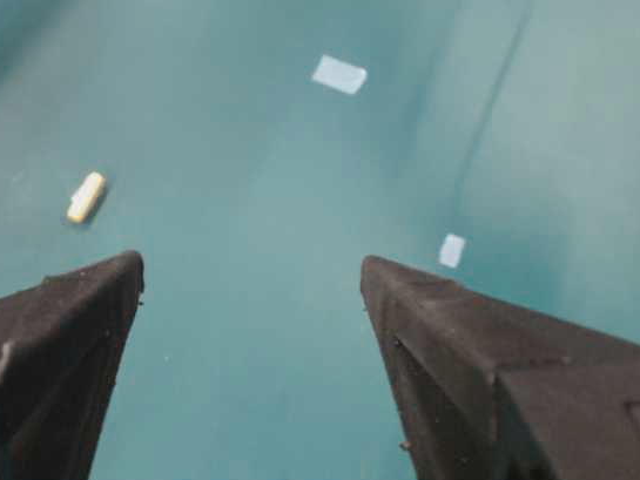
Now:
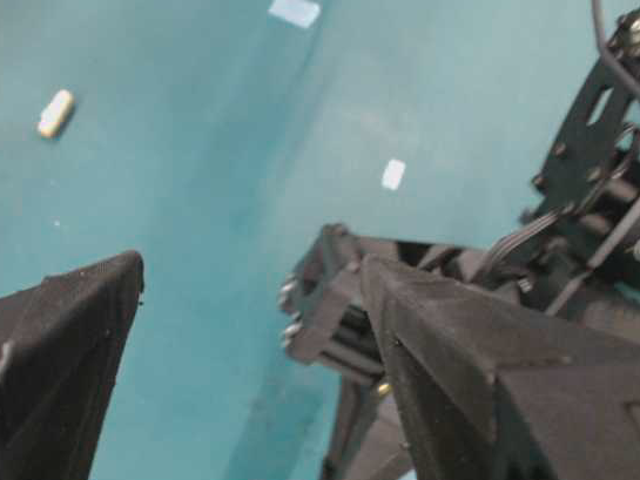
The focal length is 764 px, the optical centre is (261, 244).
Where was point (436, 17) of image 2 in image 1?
[492, 77]
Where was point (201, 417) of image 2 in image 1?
out of view
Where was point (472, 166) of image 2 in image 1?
[538, 238]
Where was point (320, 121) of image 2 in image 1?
[369, 195]
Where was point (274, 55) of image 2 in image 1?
[318, 125]
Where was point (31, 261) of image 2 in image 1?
hidden
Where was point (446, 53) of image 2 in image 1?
[505, 116]
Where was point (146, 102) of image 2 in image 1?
[182, 181]
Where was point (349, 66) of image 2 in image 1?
[399, 134]
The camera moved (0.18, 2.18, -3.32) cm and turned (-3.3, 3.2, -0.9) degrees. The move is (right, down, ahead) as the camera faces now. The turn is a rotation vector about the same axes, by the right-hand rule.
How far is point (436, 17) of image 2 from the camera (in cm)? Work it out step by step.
Same point in image 1: (492, 77)
Lens distortion: small
Corrected for the turn = (492, 77) rotated by (3.3, -3.2, 0.9) degrees = (452, 37)
Shift in y = 37 - 17 = 20 px
Pixels from centre = 37 - 244 = -207 px
Depth = (focal length * move down - pixels from centre * move ahead) / shift = (764 * 2.18 - (-207) * (-3.32)) / 20 = (1665.52 - 687.24) / 20 = 978.28 / 20 = 48.9 cm
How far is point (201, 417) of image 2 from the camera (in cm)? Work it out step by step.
Same point in image 1: out of view, so can't triangulate
Depth by eye: about 37.6 cm
